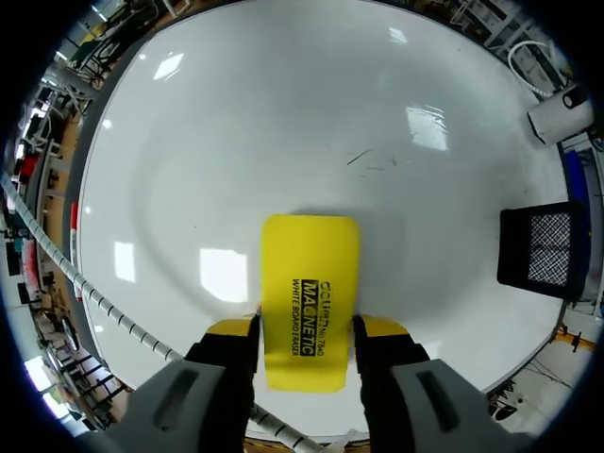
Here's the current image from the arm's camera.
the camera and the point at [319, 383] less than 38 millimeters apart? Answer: No
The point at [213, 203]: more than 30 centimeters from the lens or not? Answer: No
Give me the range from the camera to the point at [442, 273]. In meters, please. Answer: 0.121 meters
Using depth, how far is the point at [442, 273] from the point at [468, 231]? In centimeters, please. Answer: 4.3 centimeters
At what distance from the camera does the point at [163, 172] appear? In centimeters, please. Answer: 12.6 centimeters
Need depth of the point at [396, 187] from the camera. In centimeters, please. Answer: 12.3 centimeters
